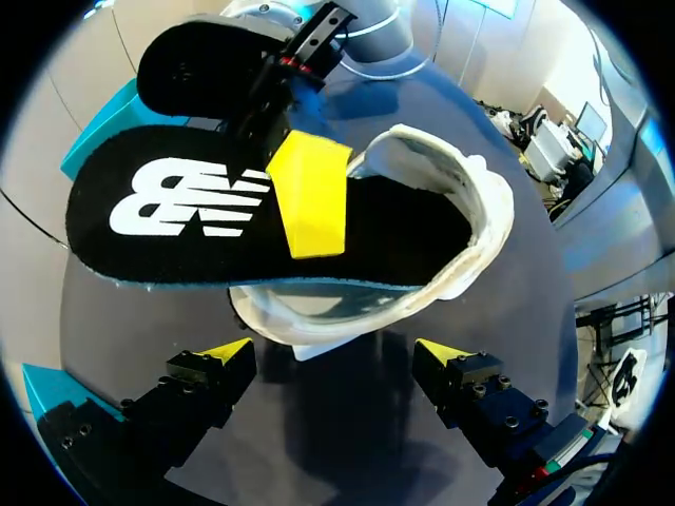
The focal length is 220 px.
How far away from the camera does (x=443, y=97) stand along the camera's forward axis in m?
0.348

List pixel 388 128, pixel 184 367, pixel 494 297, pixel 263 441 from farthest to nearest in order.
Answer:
pixel 388 128 → pixel 494 297 → pixel 263 441 → pixel 184 367

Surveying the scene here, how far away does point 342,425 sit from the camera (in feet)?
0.521

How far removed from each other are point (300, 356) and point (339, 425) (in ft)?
0.246

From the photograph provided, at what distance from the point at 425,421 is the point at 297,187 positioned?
22.1 centimetres

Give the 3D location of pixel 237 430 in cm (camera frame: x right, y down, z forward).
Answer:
(-9.4, 16.7, 15.2)

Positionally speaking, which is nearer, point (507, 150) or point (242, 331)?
point (242, 331)

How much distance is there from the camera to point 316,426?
0.519ft

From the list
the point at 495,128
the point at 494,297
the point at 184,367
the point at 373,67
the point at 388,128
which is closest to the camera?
the point at 184,367

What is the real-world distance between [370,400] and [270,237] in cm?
17.4

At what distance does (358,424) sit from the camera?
0.159 metres

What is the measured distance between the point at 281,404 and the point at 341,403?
0.177ft

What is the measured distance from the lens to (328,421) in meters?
0.160

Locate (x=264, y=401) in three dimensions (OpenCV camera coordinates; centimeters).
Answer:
(-6.5, 13.0, 16.6)

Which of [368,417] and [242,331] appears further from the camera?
[242,331]

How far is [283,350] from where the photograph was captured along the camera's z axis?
0.184m

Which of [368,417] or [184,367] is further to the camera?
[368,417]

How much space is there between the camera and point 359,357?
0.598 feet

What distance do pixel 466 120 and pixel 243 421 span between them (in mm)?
568

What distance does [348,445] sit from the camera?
0.494 ft

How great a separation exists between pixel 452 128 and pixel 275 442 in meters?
0.502

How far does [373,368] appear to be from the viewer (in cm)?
17.9

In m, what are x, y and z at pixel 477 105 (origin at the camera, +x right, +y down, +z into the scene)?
(0.330, -0.355, 0.349)
